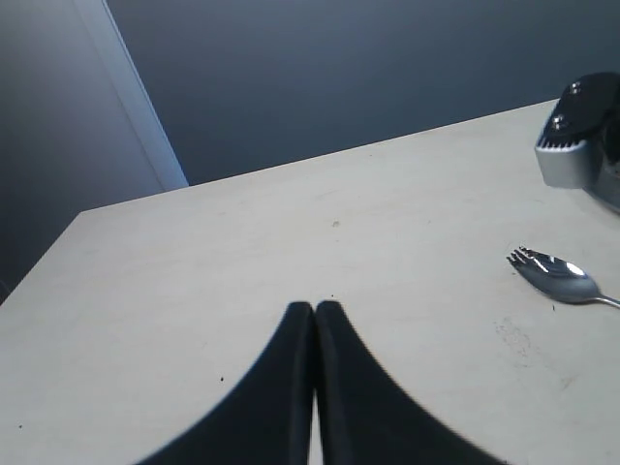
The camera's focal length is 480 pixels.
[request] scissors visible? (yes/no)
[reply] no
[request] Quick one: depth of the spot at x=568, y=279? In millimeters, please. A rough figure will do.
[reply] 369
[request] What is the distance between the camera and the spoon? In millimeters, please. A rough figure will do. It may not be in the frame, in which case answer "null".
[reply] 372
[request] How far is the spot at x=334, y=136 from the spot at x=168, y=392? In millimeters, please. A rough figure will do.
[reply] 720
